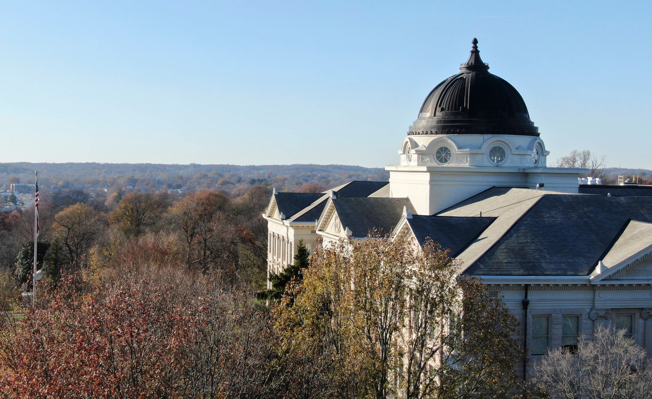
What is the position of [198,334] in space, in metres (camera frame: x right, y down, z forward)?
(-3.93, 4.15, 20.30)

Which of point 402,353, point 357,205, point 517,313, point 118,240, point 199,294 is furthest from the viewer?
point 118,240

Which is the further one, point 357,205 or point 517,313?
point 357,205

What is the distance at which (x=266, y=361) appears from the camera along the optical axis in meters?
24.1

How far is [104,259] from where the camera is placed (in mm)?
64062

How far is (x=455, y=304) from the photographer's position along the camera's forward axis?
2159 cm

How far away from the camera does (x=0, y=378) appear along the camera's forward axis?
18375mm

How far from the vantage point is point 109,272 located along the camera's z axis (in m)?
49.1

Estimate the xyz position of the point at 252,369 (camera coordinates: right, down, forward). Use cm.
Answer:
(-225, 520, 2020)

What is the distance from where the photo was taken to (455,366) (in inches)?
965

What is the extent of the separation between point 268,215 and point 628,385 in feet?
126

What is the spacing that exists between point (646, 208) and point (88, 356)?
81.3 feet

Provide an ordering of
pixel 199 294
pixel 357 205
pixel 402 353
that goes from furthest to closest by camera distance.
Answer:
pixel 357 205, pixel 199 294, pixel 402 353

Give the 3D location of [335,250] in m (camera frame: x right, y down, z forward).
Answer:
(0.36, 1.90, 24.62)

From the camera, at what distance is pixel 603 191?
4347cm

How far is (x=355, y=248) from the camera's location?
22.5m

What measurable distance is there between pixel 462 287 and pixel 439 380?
498 cm

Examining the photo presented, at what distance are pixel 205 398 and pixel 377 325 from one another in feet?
20.1

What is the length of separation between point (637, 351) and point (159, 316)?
16071 mm

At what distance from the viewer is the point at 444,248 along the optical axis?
27281 millimetres

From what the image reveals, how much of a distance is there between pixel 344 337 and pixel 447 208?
54.2 ft

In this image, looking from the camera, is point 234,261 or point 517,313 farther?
point 234,261

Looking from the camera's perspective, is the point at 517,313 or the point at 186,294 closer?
the point at 517,313
